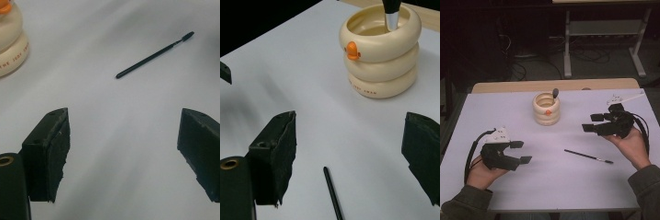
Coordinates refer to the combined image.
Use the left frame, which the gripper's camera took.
(1) Quick one: depth of the thin brush at (157, 54)? Answer in a sentence.
Solution: The camera is separated from the thin brush at (157, 54) by 0.293 m.
(2) What's the camera's distance to the surface at (147, 191)? Answer in a sentence.
Solution: In camera coordinates, the surface at (147, 191) has a depth of 0.183 m.
(3) quick check: the surface at (43, 120) or the surface at (194, 8) closer to cam? Answer in a sentence.
Solution: Of the surface at (43, 120) and the surface at (194, 8), the one in front from the camera's view is the surface at (43, 120).
